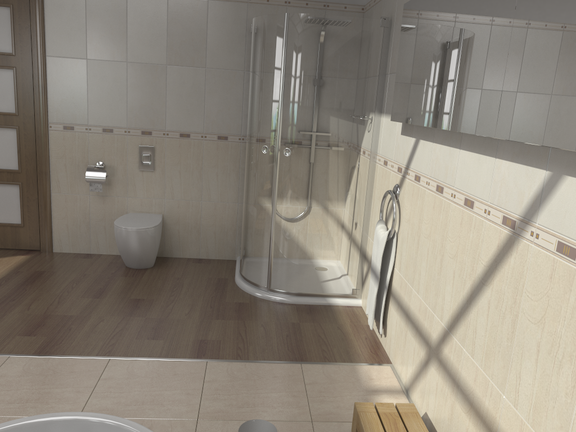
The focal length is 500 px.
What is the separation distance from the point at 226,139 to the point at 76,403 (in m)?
2.39

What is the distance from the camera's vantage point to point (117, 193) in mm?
4096

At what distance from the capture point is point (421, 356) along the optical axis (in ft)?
7.62

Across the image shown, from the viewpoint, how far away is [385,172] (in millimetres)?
3085

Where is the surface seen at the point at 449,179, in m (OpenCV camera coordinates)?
(0.68, -0.16, 2.11)

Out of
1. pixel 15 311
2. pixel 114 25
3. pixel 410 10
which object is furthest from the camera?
pixel 114 25

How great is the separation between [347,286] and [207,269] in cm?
119

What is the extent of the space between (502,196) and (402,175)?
1.09 m

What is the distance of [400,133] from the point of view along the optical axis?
2.82 m

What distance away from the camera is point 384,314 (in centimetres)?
294

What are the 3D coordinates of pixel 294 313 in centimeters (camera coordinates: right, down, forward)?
(4, 65, 331)

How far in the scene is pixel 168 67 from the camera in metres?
3.90

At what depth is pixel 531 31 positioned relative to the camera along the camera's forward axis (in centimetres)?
139

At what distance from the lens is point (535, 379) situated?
4.68 ft

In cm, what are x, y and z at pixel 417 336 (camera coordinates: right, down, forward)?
(62, 58, 239)

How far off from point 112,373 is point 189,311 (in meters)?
0.81

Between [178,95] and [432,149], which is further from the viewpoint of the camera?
[178,95]

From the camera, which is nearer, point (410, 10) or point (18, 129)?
point (410, 10)

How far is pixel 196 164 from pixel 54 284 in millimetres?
1391

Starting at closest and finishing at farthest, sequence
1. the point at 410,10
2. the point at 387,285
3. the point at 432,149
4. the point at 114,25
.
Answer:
1. the point at 432,149
2. the point at 410,10
3. the point at 387,285
4. the point at 114,25

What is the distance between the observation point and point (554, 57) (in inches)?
50.2

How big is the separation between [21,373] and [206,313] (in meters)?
1.12
